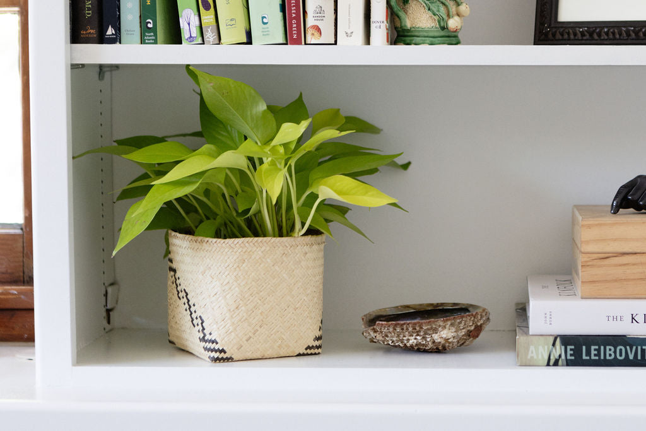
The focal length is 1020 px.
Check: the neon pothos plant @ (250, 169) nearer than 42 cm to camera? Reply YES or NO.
NO.
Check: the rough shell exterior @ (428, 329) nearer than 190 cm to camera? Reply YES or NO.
YES.
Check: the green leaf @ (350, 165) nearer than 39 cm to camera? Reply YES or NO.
NO.
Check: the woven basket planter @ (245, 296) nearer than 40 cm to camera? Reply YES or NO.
NO.
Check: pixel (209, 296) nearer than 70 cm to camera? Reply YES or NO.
NO.
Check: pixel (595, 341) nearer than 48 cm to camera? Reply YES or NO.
NO.
